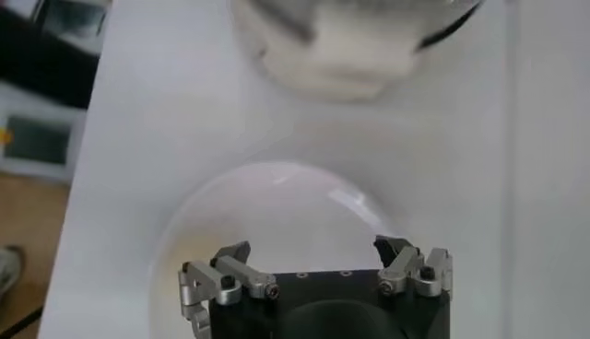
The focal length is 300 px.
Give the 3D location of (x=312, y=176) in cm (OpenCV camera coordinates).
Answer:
(1.9, 0.2, 40.2)

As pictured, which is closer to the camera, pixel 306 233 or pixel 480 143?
pixel 306 233

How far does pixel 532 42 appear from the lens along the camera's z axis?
1.662ft

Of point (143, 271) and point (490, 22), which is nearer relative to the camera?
point (143, 271)

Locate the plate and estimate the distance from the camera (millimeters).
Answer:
[277, 203], 400 millimeters

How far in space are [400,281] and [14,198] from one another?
1101 mm

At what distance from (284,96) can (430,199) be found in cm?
26.3

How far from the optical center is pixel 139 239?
376mm

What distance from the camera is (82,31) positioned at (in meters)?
0.92

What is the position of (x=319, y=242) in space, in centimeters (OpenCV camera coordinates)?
(2.9, 9.0, 40.4)

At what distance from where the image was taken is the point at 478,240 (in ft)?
1.49

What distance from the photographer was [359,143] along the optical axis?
0.44 meters

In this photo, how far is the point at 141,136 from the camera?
15.46 inches

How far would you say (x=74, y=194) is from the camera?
0.37 metres

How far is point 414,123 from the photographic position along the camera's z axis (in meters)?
0.46

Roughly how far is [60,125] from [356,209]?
82.5 centimetres

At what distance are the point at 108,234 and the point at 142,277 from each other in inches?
2.68
